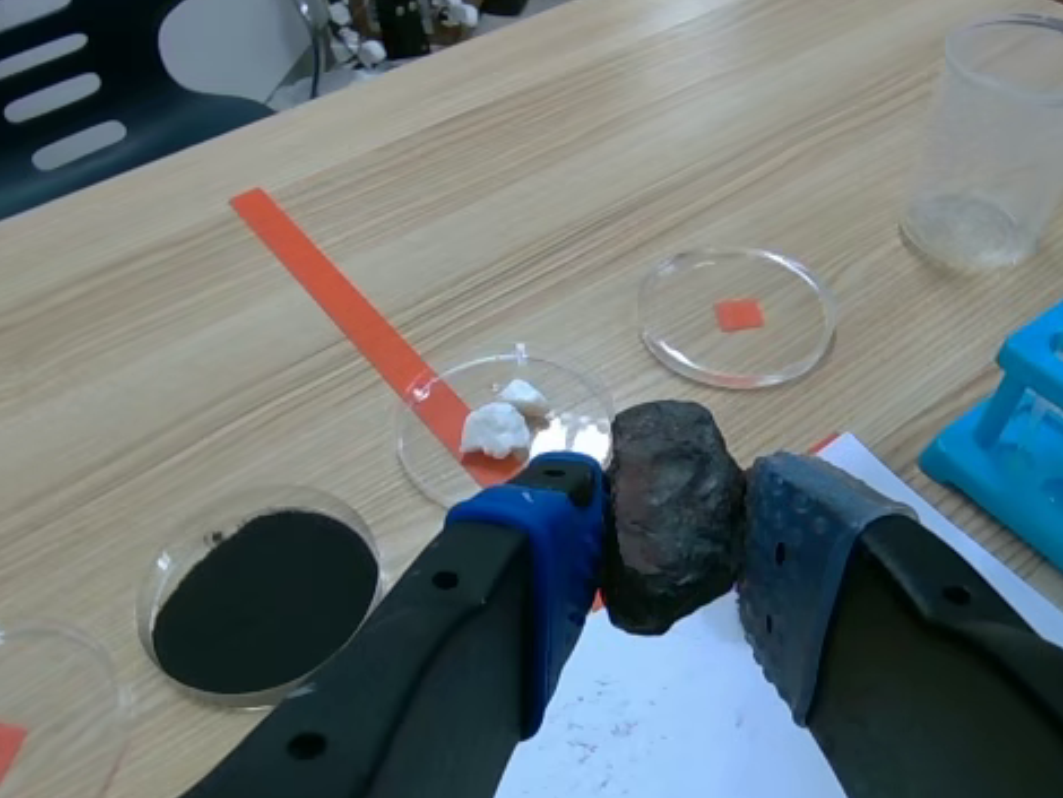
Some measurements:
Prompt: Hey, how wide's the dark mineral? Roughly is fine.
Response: 1 inch

